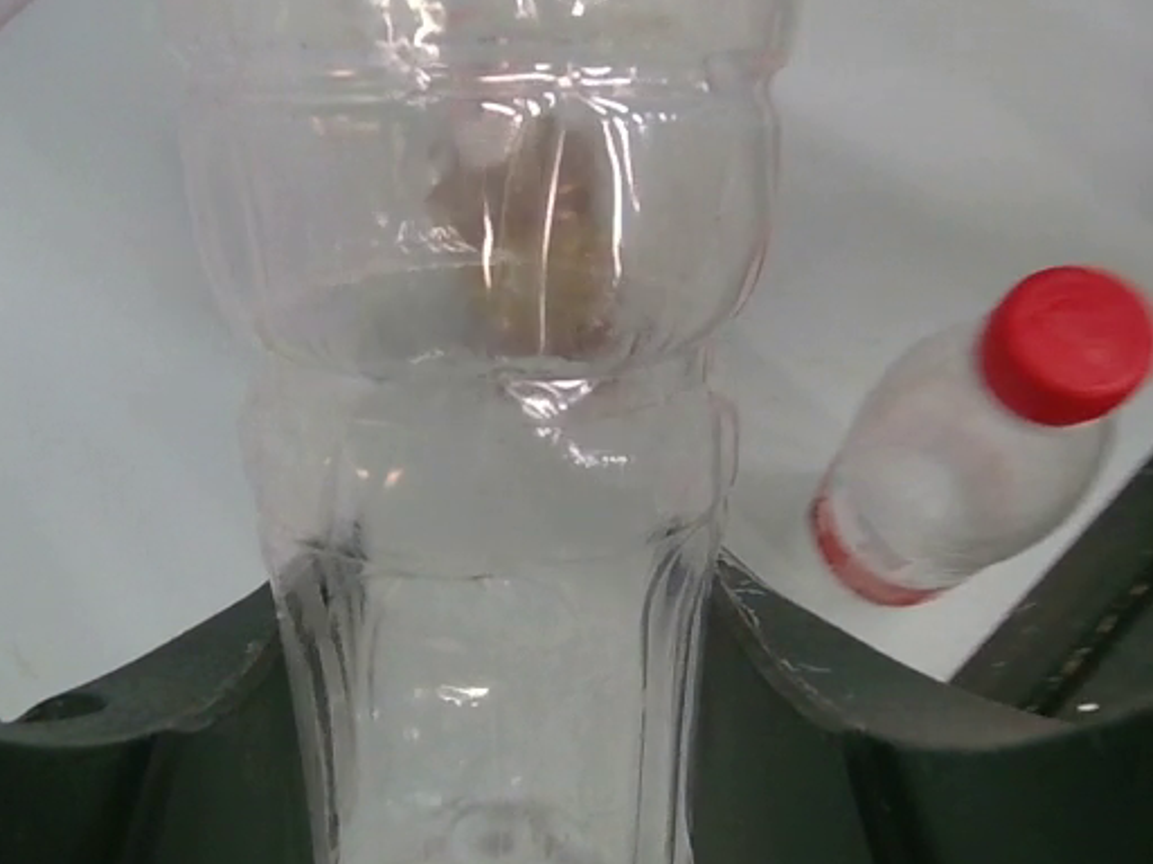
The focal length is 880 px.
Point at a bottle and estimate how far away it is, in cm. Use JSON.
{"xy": [976, 448], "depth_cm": 21.3}
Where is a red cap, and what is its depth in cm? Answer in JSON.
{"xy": [1070, 343], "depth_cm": 17.8}
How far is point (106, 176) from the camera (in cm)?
54.3
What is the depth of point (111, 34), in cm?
58.3
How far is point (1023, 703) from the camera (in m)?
0.360
